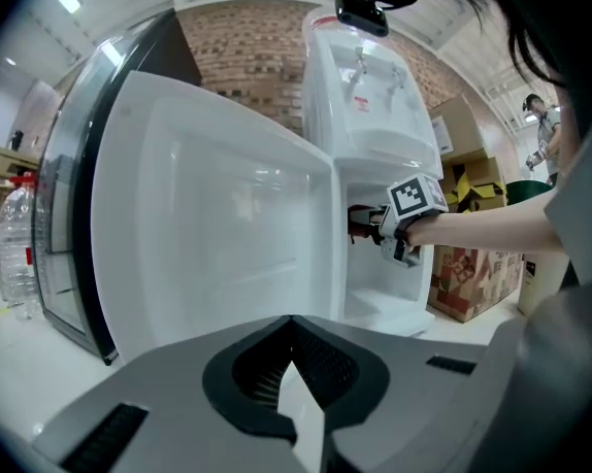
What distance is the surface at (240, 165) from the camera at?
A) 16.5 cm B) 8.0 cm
A
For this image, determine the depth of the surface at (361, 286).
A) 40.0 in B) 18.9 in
B
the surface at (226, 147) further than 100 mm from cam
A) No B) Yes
B
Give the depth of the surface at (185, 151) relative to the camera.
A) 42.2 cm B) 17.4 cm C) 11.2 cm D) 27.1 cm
C
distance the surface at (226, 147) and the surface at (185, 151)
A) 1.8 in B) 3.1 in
A
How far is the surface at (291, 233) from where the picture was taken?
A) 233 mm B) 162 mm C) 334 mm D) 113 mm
A
